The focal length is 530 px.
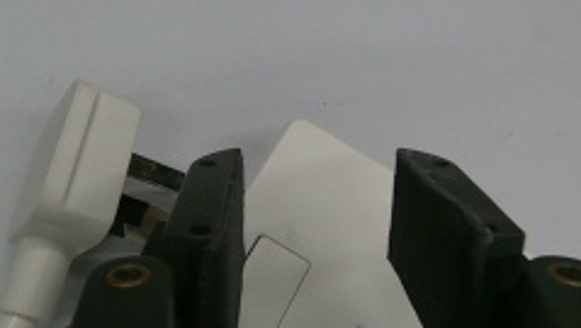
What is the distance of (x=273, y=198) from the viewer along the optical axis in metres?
0.128

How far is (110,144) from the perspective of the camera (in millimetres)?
118

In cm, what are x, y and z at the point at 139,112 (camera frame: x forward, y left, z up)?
(12.5, 3.6, 1.2)

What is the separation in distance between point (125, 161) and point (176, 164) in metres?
0.034

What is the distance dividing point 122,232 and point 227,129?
47 millimetres

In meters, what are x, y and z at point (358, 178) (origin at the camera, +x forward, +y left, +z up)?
(0.135, -0.017, -0.004)

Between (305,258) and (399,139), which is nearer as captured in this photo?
(305,258)

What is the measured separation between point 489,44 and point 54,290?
0.167m

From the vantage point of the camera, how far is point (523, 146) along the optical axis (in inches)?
7.09

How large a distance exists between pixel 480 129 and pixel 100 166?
12.4cm

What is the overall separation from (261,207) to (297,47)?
0.241 feet

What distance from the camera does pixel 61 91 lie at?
15.5 centimetres

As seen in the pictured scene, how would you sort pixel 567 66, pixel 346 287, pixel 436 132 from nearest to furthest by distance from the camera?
pixel 346 287, pixel 436 132, pixel 567 66

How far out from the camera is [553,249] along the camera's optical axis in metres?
0.165

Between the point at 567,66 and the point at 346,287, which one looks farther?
the point at 567,66

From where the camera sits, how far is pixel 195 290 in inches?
2.92

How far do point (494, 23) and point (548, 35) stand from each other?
2.2cm

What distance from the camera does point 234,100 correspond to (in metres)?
0.166

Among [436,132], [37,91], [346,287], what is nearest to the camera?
[346,287]

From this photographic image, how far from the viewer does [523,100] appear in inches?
7.45

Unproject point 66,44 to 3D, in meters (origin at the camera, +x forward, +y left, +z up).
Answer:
(0.162, 0.069, 0.036)

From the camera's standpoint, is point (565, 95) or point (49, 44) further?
point (565, 95)

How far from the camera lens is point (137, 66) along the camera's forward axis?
16.4 cm
